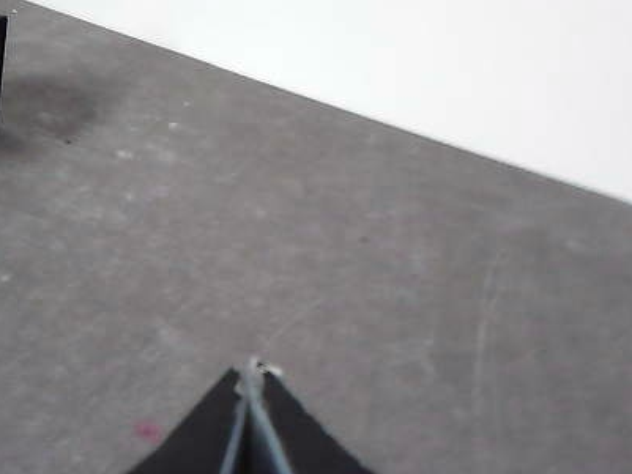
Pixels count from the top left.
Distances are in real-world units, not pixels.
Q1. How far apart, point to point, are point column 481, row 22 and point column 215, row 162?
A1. around 32.1cm

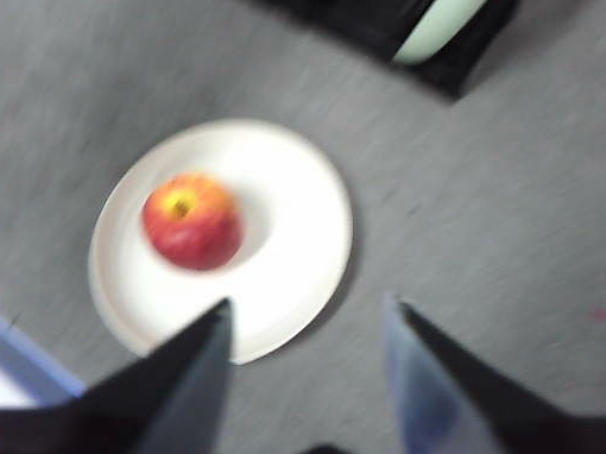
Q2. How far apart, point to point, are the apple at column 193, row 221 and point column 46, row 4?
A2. around 35.8cm

